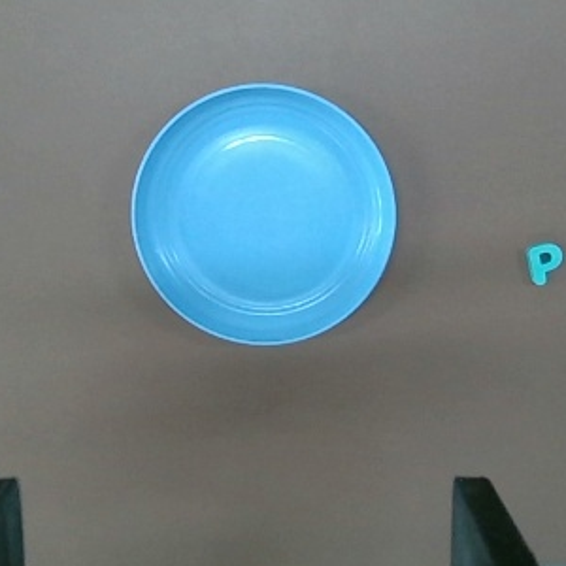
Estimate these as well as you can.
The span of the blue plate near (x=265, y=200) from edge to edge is 19.7 cm.
